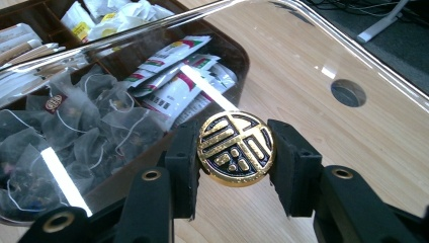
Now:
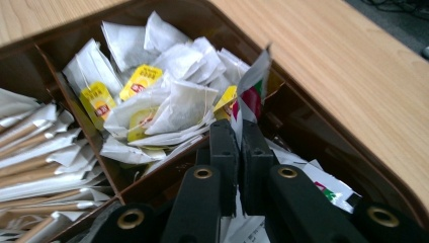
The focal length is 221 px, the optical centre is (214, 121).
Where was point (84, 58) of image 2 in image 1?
[72, 11]
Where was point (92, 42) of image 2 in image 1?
[76, 2]
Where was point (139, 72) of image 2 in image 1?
[105, 17]
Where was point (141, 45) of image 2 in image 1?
[106, 4]
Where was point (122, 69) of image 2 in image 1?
[96, 16]
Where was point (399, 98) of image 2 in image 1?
[274, 34]
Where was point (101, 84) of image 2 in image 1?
[84, 23]
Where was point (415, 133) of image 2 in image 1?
[281, 50]
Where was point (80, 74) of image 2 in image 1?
[70, 21]
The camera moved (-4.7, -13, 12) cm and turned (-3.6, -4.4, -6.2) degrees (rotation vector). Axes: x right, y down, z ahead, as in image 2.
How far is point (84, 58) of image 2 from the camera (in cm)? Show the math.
Match in image 1: (72, 11)
Lens distortion: small
Corrected for the turn = (72, 11) rotated by (3.6, 4.4, 6.2) degrees = (103, -16)
Parallax in y = -16 - 58 = -74 px
Pixels from centre = -16 - 121 = -137 px
Depth = (focal length * move down - pixels from centre * move ahead) / parallax = (221 * (-13) - (-137) * 12) / (-74) = (-2873 - (-1644)) / (-74) = -1229 / (-74) = 16.6 cm
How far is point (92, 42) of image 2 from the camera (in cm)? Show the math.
Match in image 1: (76, 2)
Lens distortion: small
Corrected for the turn = (76, 2) rotated by (3.6, 4.4, 6.2) degrees = (108, -25)
Parallax in y = -25 - 42 = -67 px
Pixels from centre = -25 - 121 = -146 px
Depth = (focal length * move down - pixels from centre * move ahead) / parallax = (221 * (-13) - (-146) * 12) / (-67) = (-2873 - (-1752)) / (-67) = -1121 / (-67) = 16.7 cm
